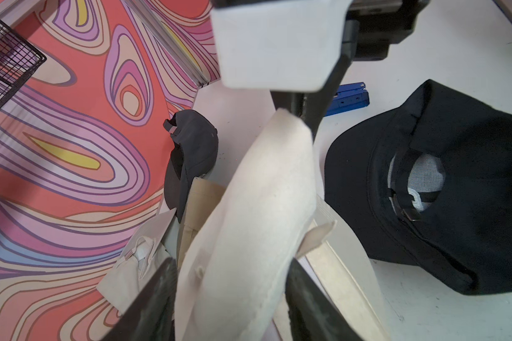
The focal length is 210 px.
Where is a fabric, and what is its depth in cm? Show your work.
Location: (443, 125)
Opposite edges: (425, 82), (425, 269)
Apparent size = 269 - 82 = 187 px
Real size ≈ 19.9 cm
Depth = focal length × real size / apparent size = 210 × 19.9 / 187 = 22.3 cm
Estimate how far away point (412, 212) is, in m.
0.25
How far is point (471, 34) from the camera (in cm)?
34.3
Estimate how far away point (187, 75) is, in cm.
80.9
